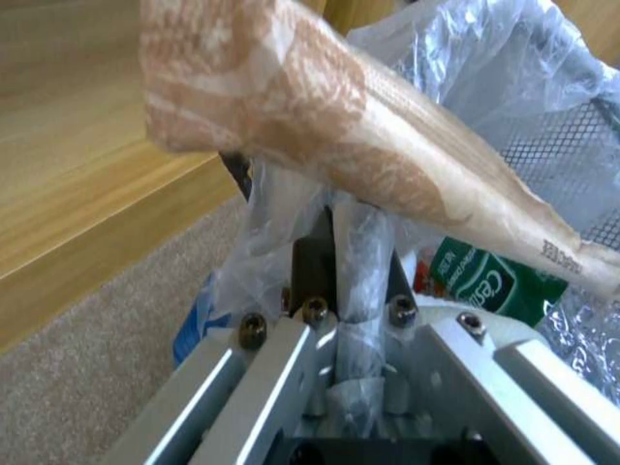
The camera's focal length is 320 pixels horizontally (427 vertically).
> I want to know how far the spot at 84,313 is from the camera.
0.36 m
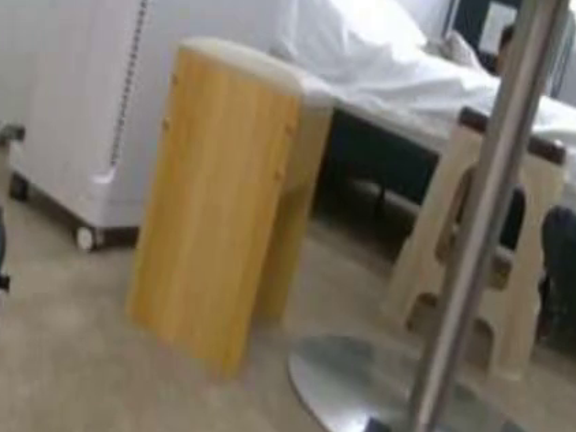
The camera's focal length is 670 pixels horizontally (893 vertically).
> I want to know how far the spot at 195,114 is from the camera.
1.16 m
